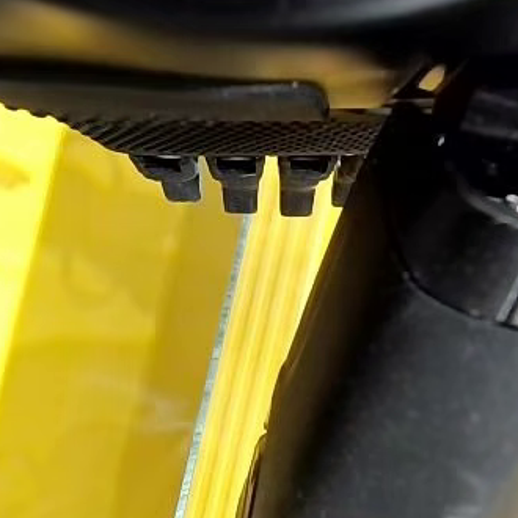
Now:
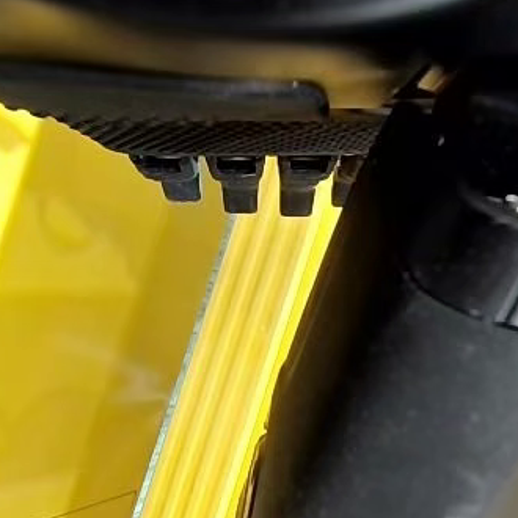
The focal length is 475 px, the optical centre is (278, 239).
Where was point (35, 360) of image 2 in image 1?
[63, 397]
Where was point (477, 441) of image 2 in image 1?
on the gripper
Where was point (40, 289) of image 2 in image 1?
[63, 328]
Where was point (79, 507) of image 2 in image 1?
out of view
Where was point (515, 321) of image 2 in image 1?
on the gripper
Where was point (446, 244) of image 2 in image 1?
on the gripper
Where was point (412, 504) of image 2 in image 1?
on the gripper
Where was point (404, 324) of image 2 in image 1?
on the gripper
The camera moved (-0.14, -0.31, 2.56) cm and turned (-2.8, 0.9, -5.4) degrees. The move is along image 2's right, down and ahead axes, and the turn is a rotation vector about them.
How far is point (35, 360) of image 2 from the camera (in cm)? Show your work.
Match in image 1: (63, 397)
Lens distortion: small
Without the rotation = (63, 397) rotated by (2.8, -0.9, 5.4) degrees = (44, 352)
Shift in x = 44 - 35 = 9 px, too small to triangulate
Estimated depth ≈ 56.4 cm
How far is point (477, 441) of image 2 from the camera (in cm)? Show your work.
Match in image 1: it moves with the camera, so can't triangulate
Estimated depth ≈ 7.2 cm
